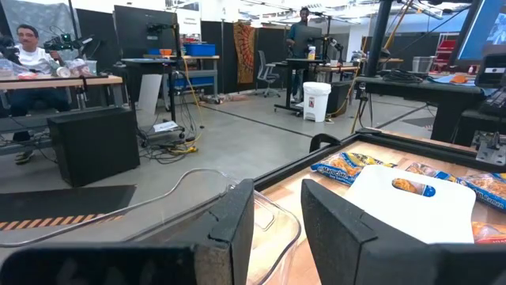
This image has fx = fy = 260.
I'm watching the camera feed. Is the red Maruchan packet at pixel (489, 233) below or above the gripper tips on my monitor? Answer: Below.
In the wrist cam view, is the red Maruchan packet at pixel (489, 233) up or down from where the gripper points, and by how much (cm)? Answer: Down 16.2 centimeters.
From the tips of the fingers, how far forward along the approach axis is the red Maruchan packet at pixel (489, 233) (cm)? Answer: 17.2 centimeters.
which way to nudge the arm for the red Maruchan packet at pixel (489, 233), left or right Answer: Right.
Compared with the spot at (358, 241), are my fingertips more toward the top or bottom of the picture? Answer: Top.
